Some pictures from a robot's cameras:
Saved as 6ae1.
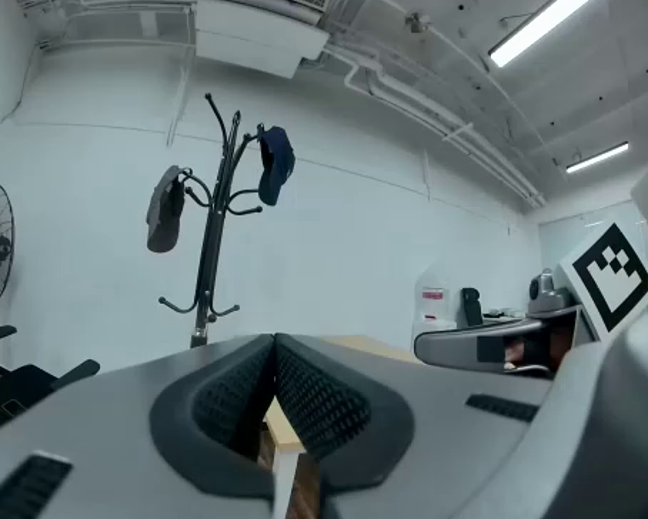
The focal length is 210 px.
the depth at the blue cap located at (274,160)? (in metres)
0.62

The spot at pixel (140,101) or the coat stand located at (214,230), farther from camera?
spot at pixel (140,101)

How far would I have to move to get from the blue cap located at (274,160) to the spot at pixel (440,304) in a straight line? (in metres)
1.94

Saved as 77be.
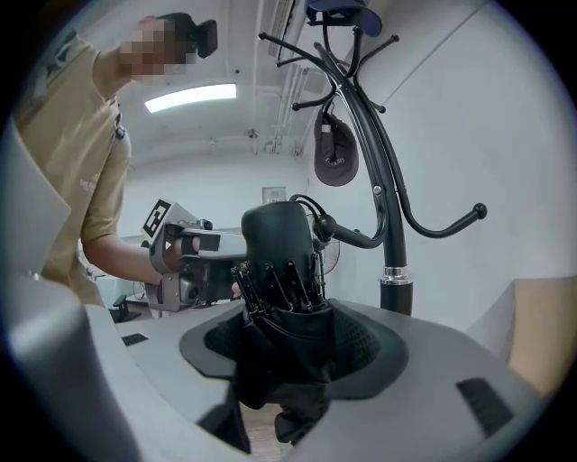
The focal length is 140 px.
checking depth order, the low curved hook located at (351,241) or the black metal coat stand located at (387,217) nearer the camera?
low curved hook

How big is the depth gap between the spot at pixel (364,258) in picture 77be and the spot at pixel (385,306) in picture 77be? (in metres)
1.20

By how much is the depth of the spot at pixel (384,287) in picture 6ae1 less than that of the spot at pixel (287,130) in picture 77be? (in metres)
0.30

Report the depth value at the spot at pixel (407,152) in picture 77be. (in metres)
0.73

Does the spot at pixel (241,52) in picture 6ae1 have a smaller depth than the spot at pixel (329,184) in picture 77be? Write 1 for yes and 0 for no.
0

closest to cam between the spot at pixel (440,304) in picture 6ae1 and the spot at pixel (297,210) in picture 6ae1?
spot at pixel (297,210) in picture 6ae1

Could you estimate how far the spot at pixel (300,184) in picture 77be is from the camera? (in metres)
2.87

